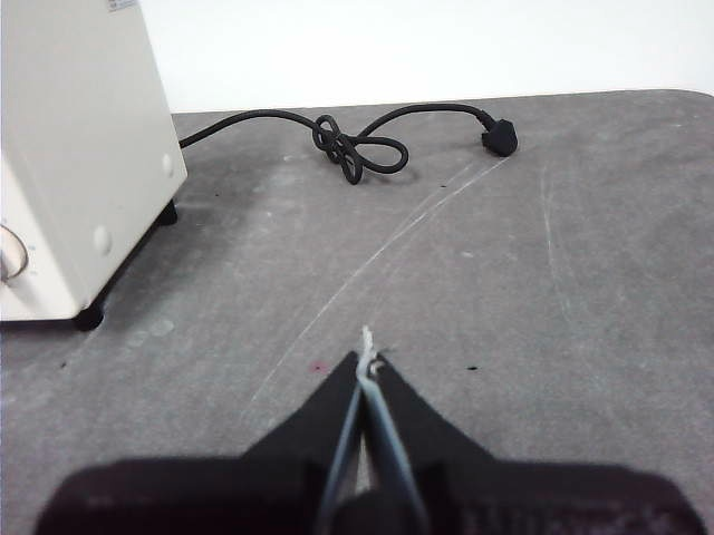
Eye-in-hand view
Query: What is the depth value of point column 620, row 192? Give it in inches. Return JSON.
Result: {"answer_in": 18.0}
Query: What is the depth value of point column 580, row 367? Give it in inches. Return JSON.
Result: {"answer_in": 11.2}
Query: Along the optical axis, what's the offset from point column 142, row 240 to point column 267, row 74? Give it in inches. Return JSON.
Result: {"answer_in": 11.1}
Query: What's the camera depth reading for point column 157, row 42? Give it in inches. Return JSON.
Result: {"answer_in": 27.0}
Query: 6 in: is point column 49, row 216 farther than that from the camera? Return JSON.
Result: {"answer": true}
